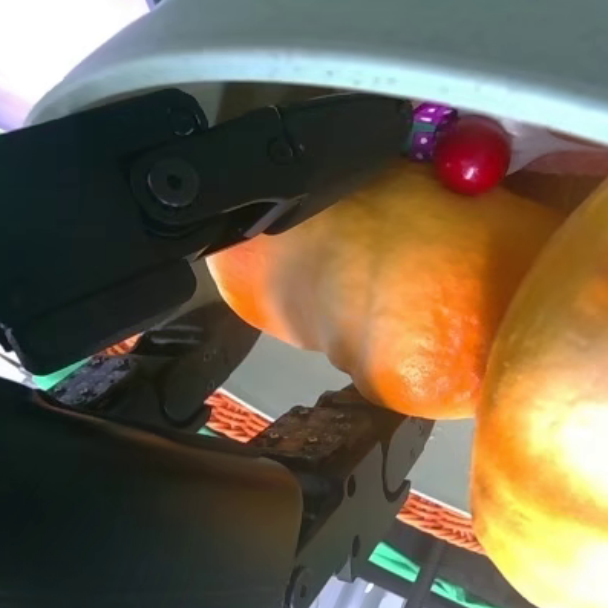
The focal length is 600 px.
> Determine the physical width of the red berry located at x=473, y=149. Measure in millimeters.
About 13 millimeters.
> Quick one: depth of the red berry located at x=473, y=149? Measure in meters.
About 0.102 meters.
